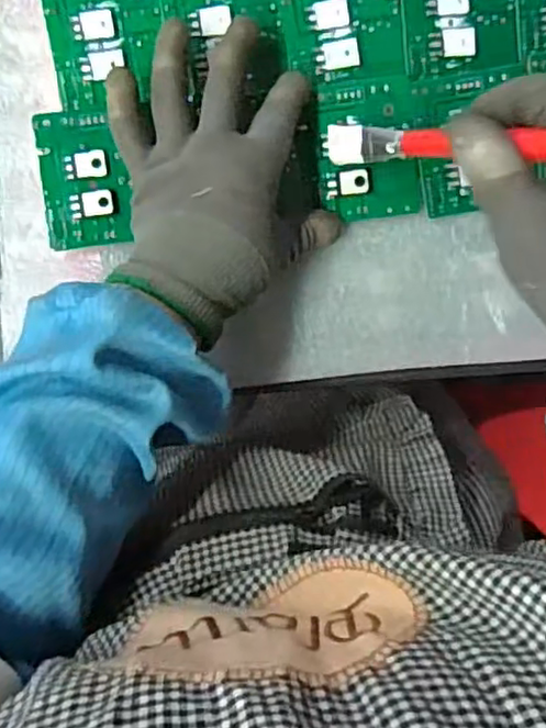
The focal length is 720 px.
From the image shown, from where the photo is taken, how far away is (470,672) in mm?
225

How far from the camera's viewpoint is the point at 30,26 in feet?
1.464

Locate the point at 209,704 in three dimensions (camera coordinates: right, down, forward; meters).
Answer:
(-0.018, 0.093, 0.210)

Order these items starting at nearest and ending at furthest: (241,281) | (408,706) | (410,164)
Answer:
(408,706), (241,281), (410,164)

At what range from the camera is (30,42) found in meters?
0.448

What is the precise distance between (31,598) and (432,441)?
23.5 cm

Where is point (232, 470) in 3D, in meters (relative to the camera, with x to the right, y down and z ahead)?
(-0.023, 0.058, 0.415)

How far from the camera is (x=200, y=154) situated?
37.5cm

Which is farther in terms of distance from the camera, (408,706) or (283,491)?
(283,491)

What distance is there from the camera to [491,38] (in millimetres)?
430

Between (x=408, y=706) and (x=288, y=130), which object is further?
(x=288, y=130)

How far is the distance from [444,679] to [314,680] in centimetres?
3.8

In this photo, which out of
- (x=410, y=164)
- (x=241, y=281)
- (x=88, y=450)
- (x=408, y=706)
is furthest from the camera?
(x=410, y=164)

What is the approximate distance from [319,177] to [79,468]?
227 mm

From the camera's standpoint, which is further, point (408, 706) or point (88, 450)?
point (88, 450)

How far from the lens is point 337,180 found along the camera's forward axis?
434 mm

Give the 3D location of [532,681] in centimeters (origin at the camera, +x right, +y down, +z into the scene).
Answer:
(7.6, 9.2, 22.2)

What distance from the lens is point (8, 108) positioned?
0.447 m

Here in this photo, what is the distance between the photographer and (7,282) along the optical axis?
0.438m

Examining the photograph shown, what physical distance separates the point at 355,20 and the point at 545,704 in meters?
0.374

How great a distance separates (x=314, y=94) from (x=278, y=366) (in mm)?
166

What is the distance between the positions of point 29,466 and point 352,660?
0.508 feet

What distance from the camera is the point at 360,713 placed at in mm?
214
